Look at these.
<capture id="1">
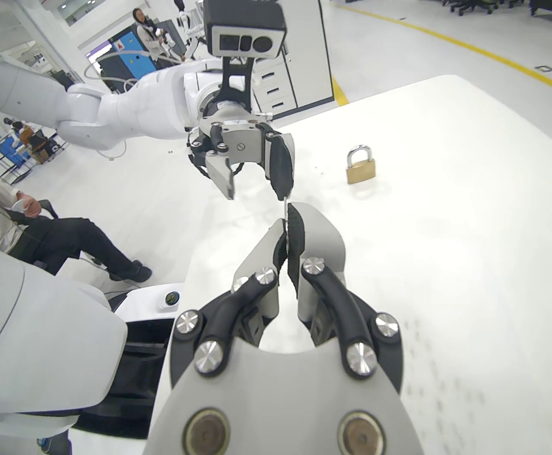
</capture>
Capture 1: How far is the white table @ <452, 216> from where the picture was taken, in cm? Approximately 24.6 cm.
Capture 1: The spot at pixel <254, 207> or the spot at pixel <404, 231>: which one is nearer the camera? The spot at pixel <404, 231>.
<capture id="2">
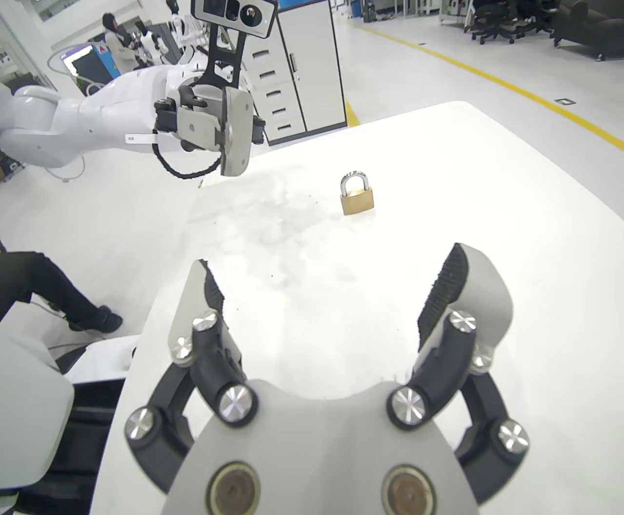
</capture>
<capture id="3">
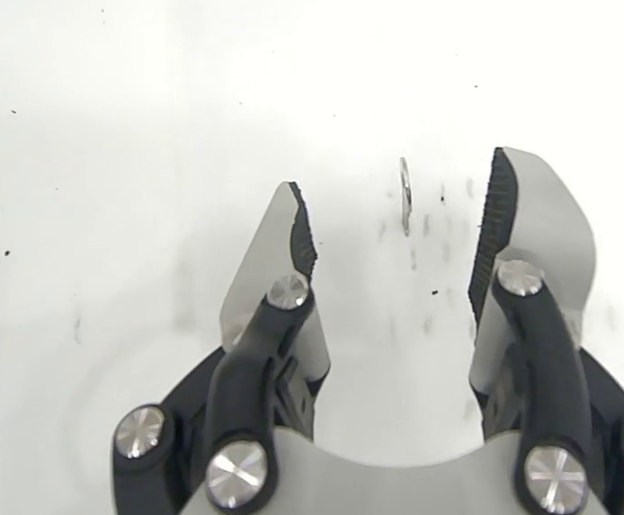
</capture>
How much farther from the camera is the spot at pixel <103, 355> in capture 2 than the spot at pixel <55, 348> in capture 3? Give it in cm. 51.9 cm.
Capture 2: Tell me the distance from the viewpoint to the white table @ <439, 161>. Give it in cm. Approximately 36.5 cm.
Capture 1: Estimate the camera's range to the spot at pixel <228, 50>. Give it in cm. Approximately 17.8 cm.
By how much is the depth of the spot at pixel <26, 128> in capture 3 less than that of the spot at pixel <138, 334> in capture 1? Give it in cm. 57.7 cm.
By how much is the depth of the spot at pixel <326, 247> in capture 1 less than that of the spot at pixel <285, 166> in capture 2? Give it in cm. 39.2 cm.
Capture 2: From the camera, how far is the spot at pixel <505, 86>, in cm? Approximately 202.0 cm.
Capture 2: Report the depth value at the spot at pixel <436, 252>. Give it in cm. Approximately 25.8 cm.
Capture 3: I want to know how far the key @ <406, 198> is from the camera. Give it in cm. Approximately 15.5 cm.
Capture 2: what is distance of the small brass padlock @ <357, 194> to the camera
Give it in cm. Approximately 31.8 cm.
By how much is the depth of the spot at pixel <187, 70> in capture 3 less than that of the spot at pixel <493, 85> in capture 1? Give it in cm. 128.2 cm.
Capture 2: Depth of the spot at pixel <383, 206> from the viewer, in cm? Approximately 33.1 cm.
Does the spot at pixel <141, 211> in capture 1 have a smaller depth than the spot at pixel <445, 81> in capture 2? Yes.
